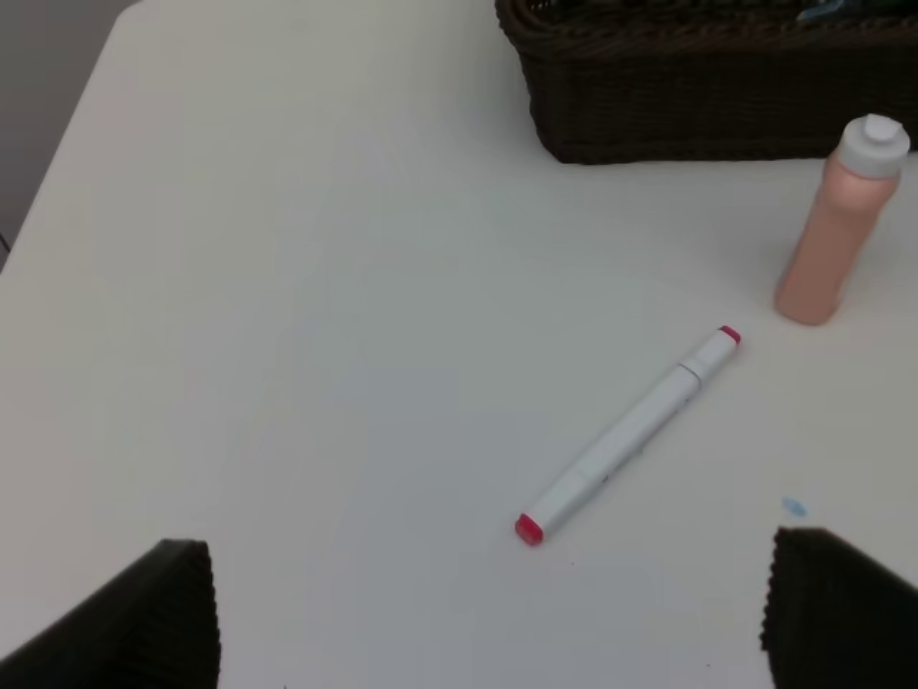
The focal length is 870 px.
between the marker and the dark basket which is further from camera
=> the dark basket
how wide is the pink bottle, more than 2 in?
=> no
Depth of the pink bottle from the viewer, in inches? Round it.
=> 14 in
